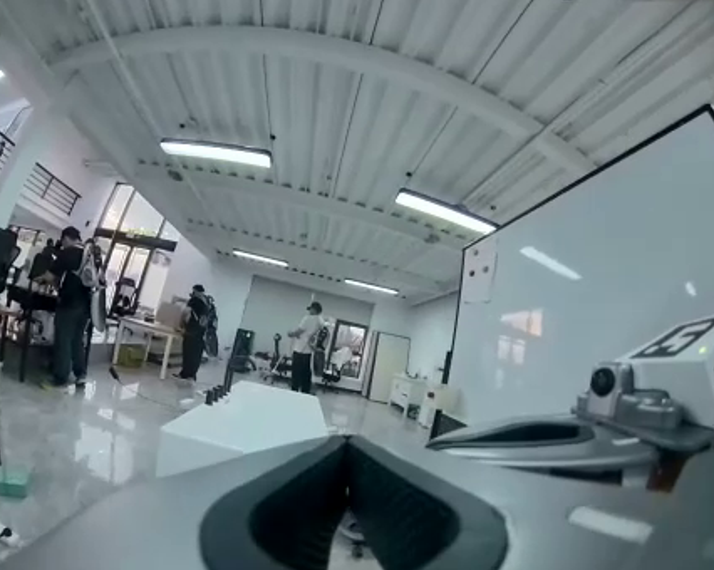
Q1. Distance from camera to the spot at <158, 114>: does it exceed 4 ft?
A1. yes

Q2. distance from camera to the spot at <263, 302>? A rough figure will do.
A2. 15 ft

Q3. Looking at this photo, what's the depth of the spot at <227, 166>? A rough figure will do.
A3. 9 ft

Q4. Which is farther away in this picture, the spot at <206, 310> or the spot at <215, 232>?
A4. the spot at <215, 232>

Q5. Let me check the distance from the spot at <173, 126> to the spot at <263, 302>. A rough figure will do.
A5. 10 ft

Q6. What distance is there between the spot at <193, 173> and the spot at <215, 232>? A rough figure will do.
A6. 5 ft

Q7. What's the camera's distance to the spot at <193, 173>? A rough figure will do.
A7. 9 ft

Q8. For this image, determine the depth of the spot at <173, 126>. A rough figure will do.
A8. 7 ft

